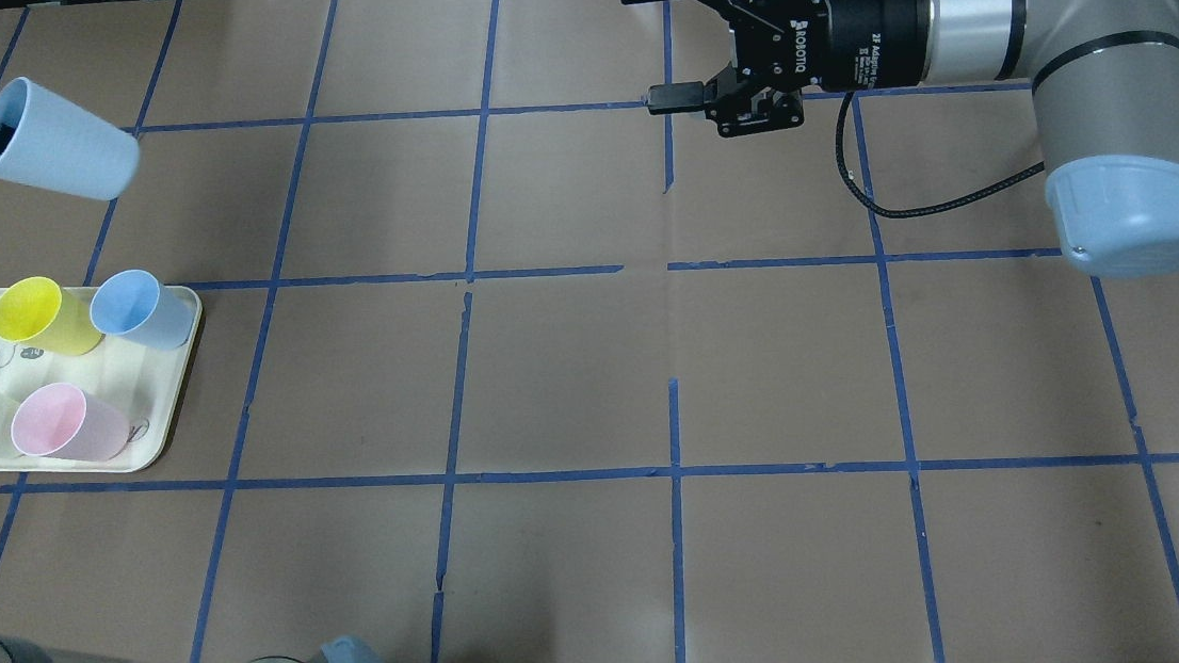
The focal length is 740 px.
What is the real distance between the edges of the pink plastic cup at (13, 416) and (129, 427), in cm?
10.1
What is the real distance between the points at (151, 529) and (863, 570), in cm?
74.2
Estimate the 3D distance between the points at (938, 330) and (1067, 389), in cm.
14.4
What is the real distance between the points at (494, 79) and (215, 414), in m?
0.53
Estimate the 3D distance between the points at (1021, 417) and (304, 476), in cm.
77.4
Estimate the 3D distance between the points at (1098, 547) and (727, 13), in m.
0.66
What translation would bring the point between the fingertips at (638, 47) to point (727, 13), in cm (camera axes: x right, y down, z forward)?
5.2, -0.5, -4.7
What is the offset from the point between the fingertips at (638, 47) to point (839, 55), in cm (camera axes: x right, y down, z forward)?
11.6, 2.0, -4.8
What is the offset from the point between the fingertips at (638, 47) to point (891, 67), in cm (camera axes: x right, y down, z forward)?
14.7, 2.6, -4.5
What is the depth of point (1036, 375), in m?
0.81
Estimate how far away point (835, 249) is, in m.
0.88
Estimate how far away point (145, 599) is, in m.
0.76
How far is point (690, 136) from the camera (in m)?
0.96
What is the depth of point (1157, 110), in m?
0.36
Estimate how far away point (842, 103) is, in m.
0.97
